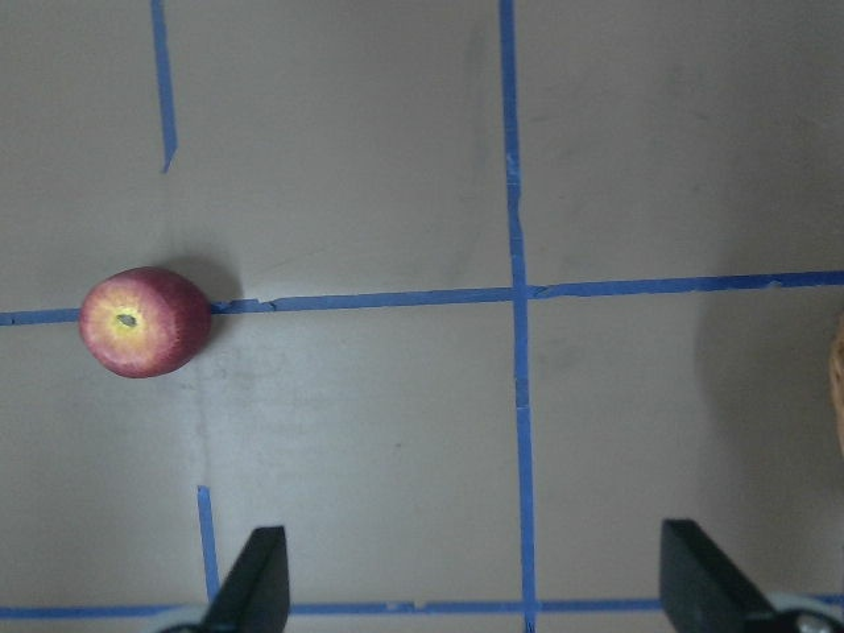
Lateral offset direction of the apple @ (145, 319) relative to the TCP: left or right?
left

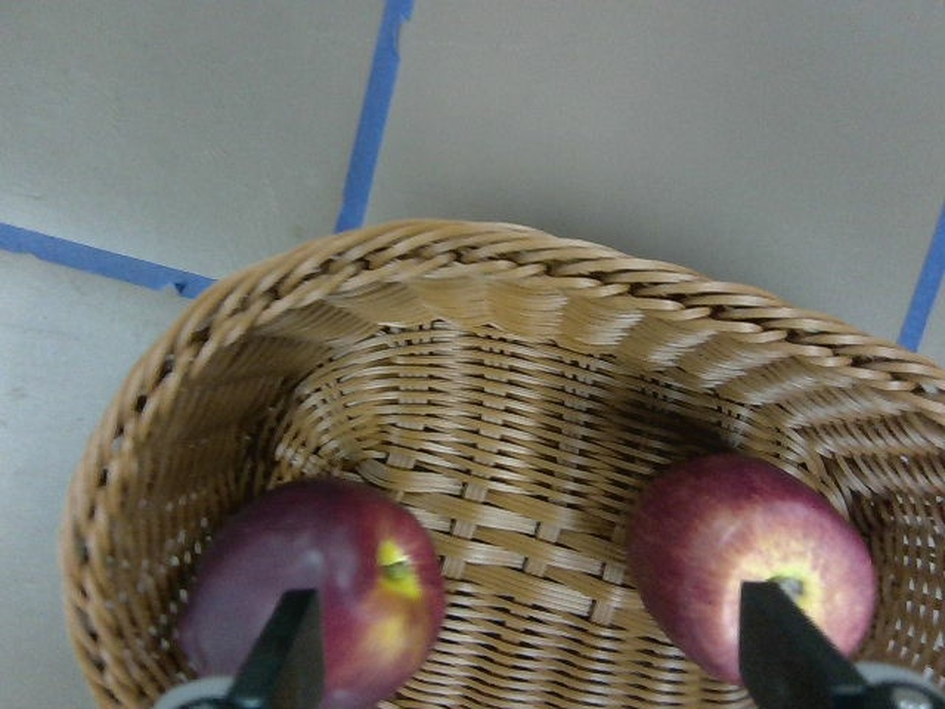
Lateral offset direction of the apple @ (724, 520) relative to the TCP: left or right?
right

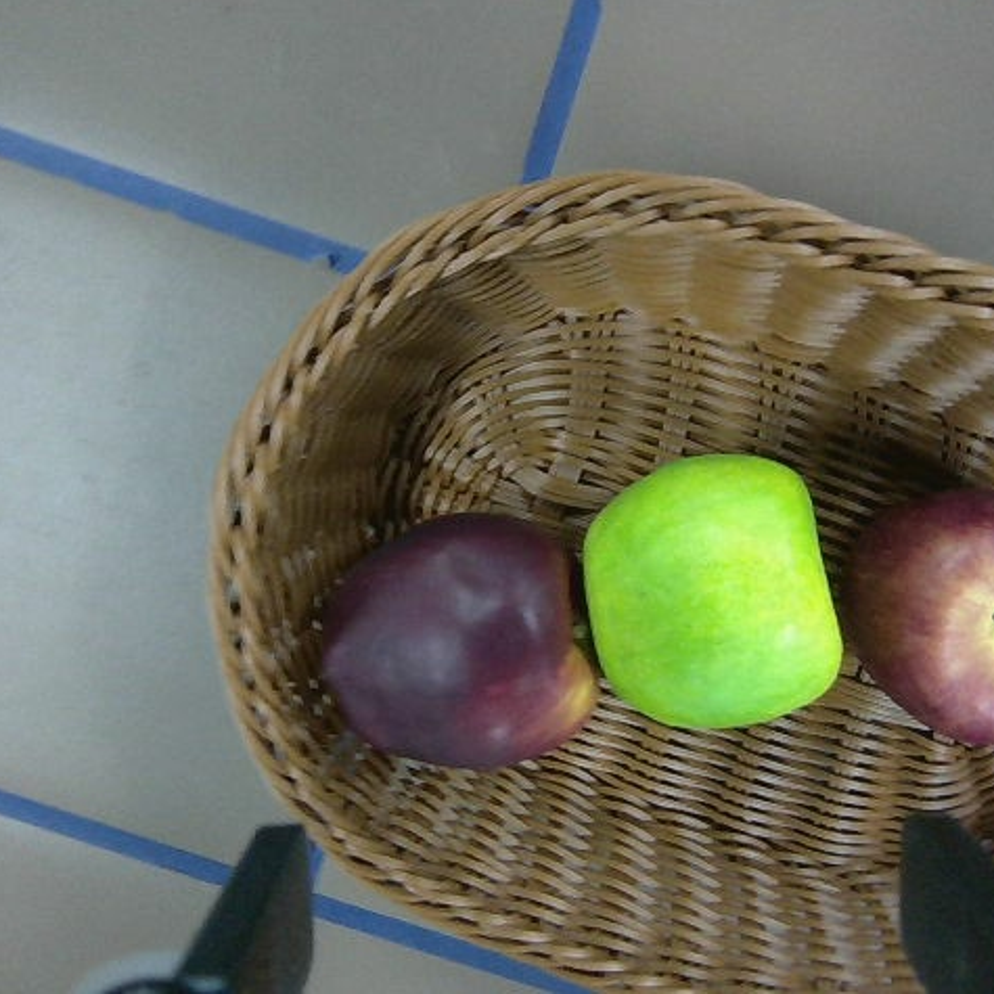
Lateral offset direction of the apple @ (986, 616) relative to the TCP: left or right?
right

